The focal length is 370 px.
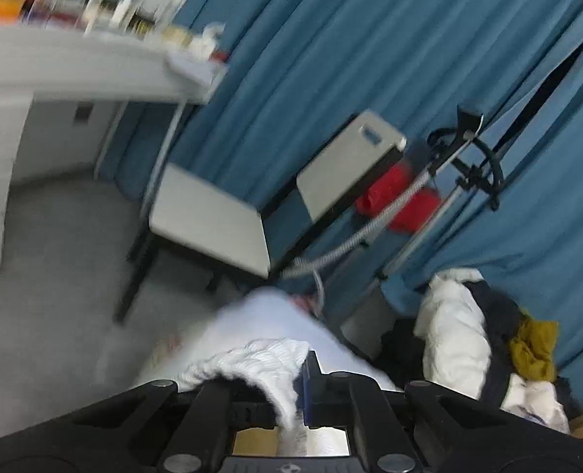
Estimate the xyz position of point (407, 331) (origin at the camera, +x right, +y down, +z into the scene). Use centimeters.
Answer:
(40.0, 32.2, 120.5)

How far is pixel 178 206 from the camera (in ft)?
3.515

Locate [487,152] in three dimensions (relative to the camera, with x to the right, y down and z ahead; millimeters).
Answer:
(542, -245, 912)

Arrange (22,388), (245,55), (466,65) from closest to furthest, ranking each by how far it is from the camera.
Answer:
1. (22,388)
2. (466,65)
3. (245,55)

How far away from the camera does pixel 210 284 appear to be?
4.976 feet

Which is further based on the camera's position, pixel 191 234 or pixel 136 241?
pixel 136 241

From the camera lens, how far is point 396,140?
0.861 meters

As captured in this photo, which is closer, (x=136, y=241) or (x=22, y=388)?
(x=22, y=388)

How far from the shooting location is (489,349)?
1023 millimetres

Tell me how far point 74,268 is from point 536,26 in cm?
192.7

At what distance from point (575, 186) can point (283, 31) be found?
4.077ft

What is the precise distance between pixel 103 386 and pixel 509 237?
1467 mm

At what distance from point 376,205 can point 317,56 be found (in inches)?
23.36

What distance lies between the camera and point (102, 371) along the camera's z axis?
94.5 centimetres

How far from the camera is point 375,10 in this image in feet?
3.800

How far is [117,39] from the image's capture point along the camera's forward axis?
2.674 feet

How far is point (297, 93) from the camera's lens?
132.2 centimetres
